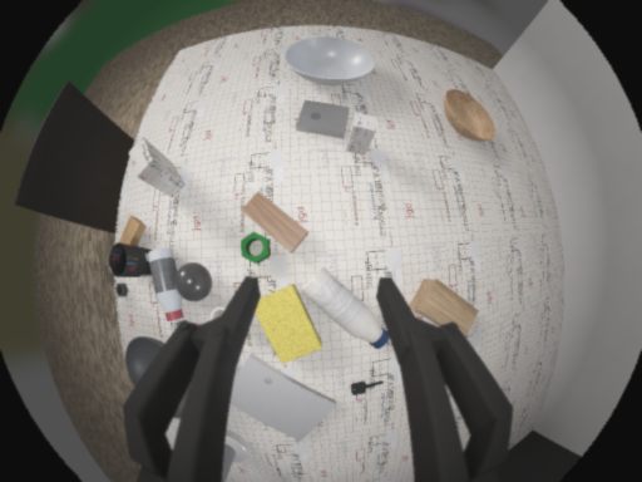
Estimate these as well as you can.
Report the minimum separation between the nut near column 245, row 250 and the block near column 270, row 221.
Approx. 0.6 centimetres
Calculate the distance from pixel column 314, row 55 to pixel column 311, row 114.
Approx. 20.0 centimetres
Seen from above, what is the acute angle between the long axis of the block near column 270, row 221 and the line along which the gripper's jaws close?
Approx. 39°
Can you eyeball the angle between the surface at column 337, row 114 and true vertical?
Approx. 90°
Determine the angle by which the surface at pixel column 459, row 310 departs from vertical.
Approx. 90°
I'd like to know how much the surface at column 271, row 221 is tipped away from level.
Approx. 0°
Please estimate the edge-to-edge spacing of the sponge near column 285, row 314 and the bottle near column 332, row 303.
Approx. 0.6 centimetres
